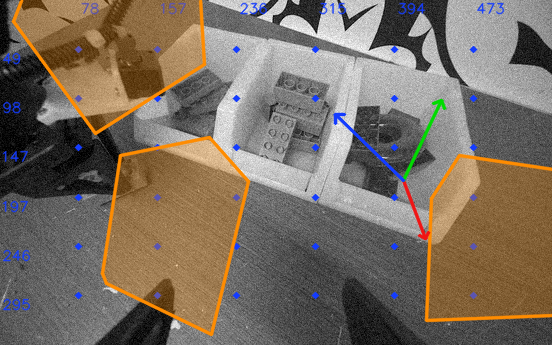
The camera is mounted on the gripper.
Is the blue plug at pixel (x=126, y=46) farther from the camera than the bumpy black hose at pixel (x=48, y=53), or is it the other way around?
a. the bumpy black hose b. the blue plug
b
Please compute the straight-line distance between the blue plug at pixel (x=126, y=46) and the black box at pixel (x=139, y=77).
0.8 inches
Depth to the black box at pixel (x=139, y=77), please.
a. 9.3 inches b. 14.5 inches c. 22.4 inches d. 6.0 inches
d
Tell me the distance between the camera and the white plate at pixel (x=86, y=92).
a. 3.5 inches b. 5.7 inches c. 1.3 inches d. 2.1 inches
b
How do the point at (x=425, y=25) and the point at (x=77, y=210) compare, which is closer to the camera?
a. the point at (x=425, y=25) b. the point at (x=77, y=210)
b
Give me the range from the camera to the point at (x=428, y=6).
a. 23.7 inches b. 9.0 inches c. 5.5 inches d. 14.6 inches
d
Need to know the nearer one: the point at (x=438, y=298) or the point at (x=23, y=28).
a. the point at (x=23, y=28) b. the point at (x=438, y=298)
b
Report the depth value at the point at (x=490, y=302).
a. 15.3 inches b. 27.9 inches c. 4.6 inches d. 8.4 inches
d
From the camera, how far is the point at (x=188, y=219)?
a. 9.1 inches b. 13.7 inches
a
